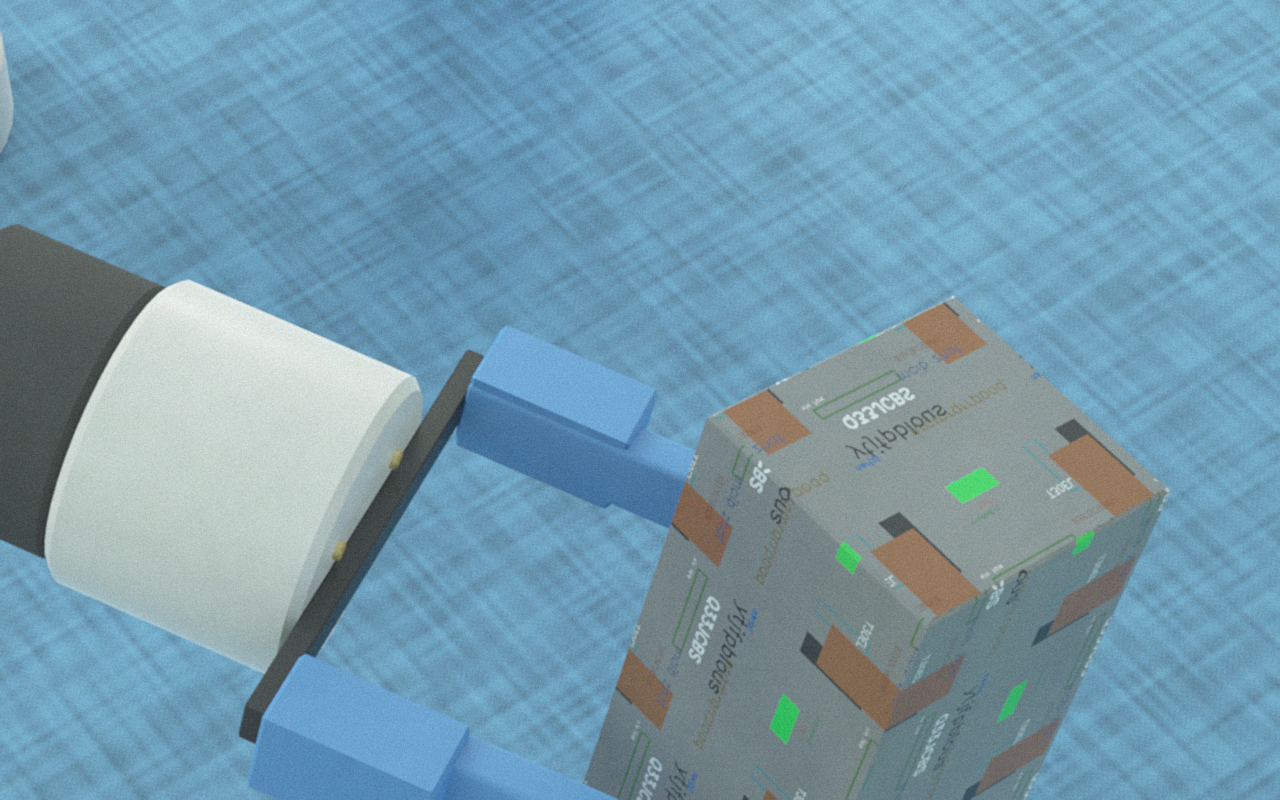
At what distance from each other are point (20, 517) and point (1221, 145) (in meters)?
0.506

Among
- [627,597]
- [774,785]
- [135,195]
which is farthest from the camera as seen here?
[135,195]

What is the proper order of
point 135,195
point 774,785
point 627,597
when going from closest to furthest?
point 774,785 → point 627,597 → point 135,195

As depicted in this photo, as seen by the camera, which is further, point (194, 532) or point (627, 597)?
point (627, 597)

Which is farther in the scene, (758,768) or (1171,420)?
(1171,420)

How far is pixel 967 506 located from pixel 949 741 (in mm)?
59

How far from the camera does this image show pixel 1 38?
121.9 cm

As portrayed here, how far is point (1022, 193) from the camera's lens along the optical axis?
122.1 centimetres

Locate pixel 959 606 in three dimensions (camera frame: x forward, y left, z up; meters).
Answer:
(0.777, -0.066, -0.042)

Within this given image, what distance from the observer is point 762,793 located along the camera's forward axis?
0.834m

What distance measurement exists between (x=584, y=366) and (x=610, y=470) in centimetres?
2.8

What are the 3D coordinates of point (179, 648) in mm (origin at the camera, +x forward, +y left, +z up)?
(1104, 135, -73)

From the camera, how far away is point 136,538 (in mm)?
856

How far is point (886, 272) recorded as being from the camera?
1.199 metres

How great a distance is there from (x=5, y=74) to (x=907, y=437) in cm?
50.0

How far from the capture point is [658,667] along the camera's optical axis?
846 mm

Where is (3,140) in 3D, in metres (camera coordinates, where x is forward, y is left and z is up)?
(1.224, 0.206, 0.084)

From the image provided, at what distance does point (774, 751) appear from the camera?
825mm

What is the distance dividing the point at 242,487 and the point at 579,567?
285mm

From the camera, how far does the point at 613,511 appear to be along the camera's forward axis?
1137 millimetres

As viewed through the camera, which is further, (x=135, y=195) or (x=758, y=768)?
(x=135, y=195)

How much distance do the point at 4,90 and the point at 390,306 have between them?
14.8cm

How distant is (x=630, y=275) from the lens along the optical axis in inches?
47.15
